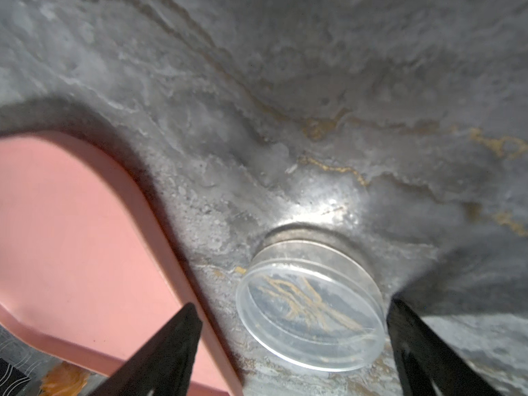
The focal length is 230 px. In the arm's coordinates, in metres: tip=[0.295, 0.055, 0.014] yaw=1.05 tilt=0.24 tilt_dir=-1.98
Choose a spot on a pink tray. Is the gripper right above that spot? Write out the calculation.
Pink tray: pixel (83, 284)
Where the gripper would land: (303, 294)
Gap right in the picture ≈ -0.160 m
Gap up in the picture ≈ -0.045 m (measured parallel to the ground, though from here the point appears above the landing spot)
Picture right, in the arm's axes = (cos(yaw), sin(yaw)) = (cos(1.05), sin(1.05)) = (0.498, 0.867)
Picture up, in the arm's axes = (-sin(yaw), cos(yaw)) = (-0.867, 0.498)
Move = gap right × picture right + gap up × picture up = -0.160 × (0.498, 0.867) + (-0.045) × (-0.867, 0.498) = (-0.041, -0.161) m
Target = tip + move = (0.295, 0.055) + (-0.041, -0.161) = (0.254, -0.106) m
Distance to move = √((-0.041)² + (-0.161)²) = 0.166 m
Lined up (within 0.02 m)? 0.166 ≥ 0.02, so no
